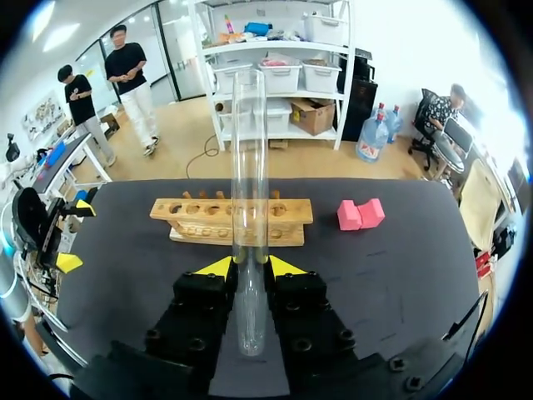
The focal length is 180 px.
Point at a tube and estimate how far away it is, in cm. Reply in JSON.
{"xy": [248, 103], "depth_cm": 9.5}
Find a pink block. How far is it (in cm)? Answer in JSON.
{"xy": [348, 214], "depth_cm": 26.9}
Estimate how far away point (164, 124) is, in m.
2.363
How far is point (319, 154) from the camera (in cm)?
157.5
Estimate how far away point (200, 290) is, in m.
0.064
